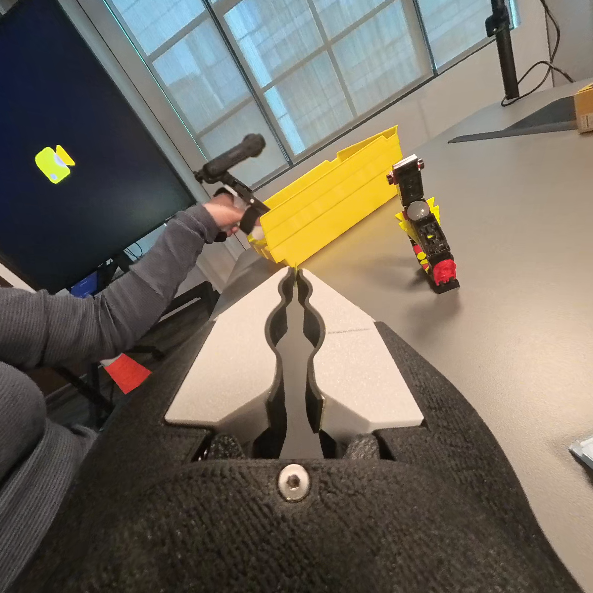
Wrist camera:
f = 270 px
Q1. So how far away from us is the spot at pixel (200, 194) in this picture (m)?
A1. 2.69

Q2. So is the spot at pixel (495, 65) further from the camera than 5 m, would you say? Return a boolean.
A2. False

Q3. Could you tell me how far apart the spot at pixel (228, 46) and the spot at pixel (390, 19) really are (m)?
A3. 1.43

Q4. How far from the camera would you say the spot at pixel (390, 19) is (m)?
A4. 2.34

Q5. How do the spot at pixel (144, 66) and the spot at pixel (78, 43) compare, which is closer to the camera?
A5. spot at pixel (78, 43)

